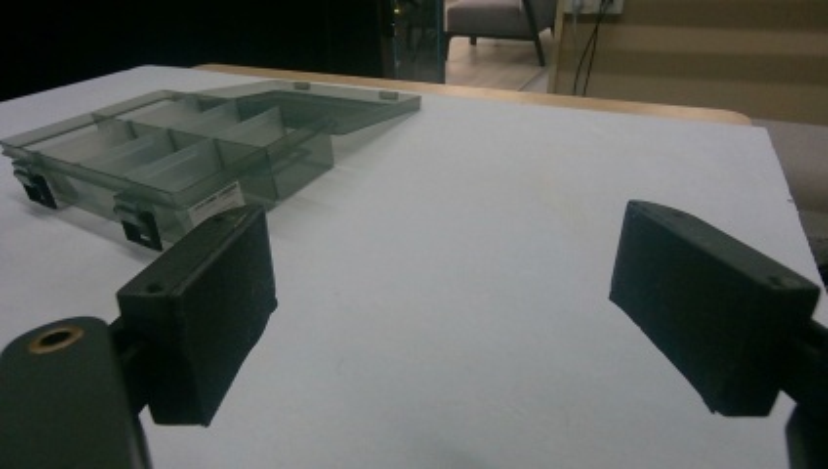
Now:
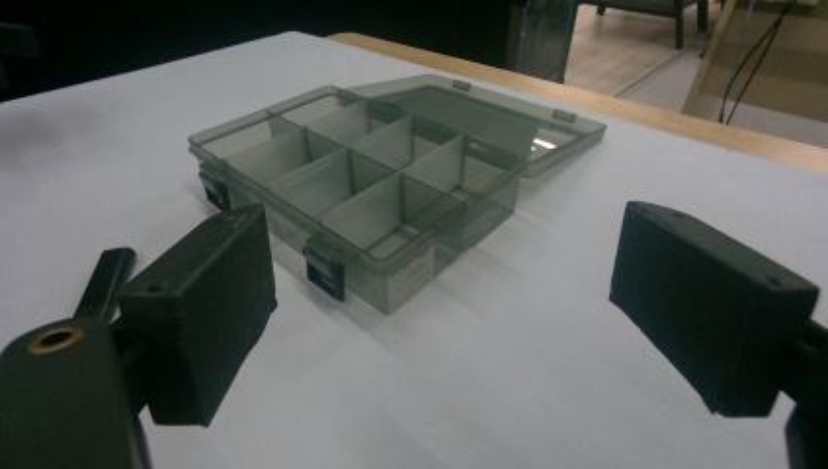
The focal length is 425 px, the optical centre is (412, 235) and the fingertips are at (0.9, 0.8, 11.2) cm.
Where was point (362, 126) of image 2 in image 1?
[196, 119]
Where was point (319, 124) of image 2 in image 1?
[145, 117]
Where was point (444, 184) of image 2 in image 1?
[258, 142]
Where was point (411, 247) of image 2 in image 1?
[209, 182]
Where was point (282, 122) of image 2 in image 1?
[108, 119]
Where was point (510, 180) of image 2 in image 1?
[317, 134]
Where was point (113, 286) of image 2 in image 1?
out of view
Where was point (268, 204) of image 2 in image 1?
[82, 178]
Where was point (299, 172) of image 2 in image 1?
[116, 151]
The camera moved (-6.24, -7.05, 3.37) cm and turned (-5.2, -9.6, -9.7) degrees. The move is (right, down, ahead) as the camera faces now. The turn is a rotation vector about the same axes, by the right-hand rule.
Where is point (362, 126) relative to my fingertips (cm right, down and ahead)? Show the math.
Match in image 1: (196, 119)
Lens distortion: small
Corrected for the turn = (196, 119) rotated by (5.2, 9.6, 9.7) degrees = (298, 57)
Shift in y = 57 - 126 = -69 px
Pixels from centre = 57 - 235 = -178 px
Depth = (focal length * move down - pixels from centre * move ahead) / shift = (425 * (-7.05) - (-178) * 3.37) / (-69) = (-2996.25 - (-599.86)) / (-69) = -2396.39 / (-69) = 34.7 cm
Right of the camera = (x - centre x) * depth / focal length = (362 - 412) * 34.7 / 425 = -4.1 cm
Down from the camera = (y - centre y) * depth / focal length = (126 - 235) * 34.7 / 425 = -8.9 cm
From the fingertips = (right, down, depth) - fingertips = (-4.1, -8.9, 34.7) - (0.9, 0.8, 11.2) = (-5.0, -9.7, 23.5) cm
Between the fingers? no
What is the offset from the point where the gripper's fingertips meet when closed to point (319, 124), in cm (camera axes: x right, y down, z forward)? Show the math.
Match in image 1: (145, 117)
Lens distortion: small
Corrected for the turn = (145, 117) rotated by (5.2, 9.6, 9.7) degrees = (253, 50)
Shift in y = 50 - 124 = -74 px
Pixels from centre = 50 - 235 = -185 px
Depth = (focal length * move down - pixels from centre * move ahead) / shift = (425 * (-7.05) - (-185) * 3.37) / (-74) = (-2996.25 - (-623.45)) / (-74) = -2372.8 / (-74) = 32.1 cm
Right of the camera = (x - centre x) * depth / focal length = (319 - 412) * 32.1 / 425 = -7.0 cm
Down from the camera = (y - centre y) * depth / focal length = (124 - 235) * 32.1 / 425 = -8.4 cm
From the fingertips = (right, down, depth) - fingertips = (-7.0, -8.4, 32.1) - (0.9, 0.8, 11.2) = (-7.9, -9.2, 20.9) cm
Between the fingers? no
